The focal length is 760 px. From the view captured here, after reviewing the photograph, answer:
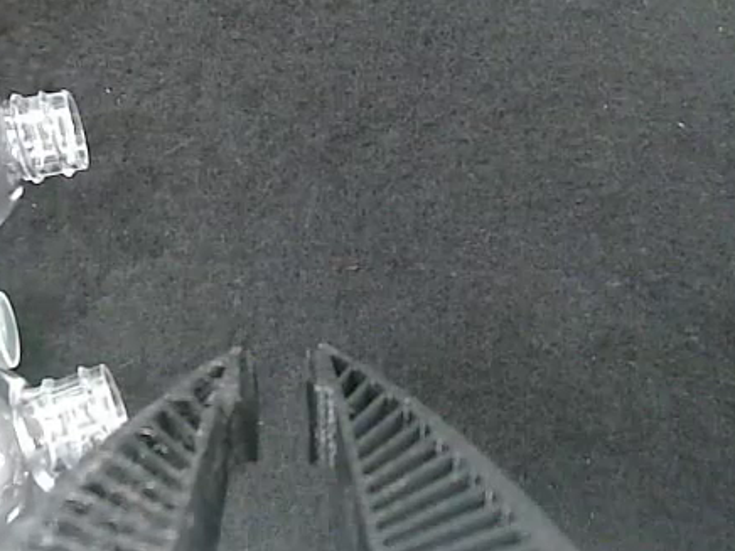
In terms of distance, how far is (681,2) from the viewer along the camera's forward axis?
0.24 meters

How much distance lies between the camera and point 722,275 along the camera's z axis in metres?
0.20

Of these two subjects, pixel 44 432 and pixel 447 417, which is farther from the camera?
pixel 447 417

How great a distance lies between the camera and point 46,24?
0.696ft

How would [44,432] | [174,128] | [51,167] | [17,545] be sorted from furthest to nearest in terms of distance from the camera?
[174,128] → [51,167] → [44,432] → [17,545]

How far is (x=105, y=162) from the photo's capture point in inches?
7.80

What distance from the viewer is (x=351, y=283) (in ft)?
0.63

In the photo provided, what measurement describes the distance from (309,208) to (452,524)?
0.12 meters

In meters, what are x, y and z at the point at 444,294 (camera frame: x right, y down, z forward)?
(0.019, 0.005, 0.194)

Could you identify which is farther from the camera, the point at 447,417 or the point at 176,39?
the point at 176,39

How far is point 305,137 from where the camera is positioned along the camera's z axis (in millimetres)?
207

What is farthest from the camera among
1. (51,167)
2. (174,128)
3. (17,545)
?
(174,128)

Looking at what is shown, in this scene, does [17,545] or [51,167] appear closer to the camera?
[17,545]

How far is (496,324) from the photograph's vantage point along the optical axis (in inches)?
7.60

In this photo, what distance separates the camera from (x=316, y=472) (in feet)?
0.57

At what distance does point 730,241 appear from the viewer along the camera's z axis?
0.21m

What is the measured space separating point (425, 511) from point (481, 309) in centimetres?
10.2

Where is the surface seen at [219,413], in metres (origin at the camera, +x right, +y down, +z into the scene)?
(-0.023, 0.021, 0.116)

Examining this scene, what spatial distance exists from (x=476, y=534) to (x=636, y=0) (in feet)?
0.64

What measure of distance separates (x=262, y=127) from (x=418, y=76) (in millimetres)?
47

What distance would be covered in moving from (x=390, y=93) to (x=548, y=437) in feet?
0.33

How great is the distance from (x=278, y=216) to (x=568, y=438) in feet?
0.29

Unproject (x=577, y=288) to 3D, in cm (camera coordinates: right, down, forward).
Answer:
(5.3, 0.3, 19.9)
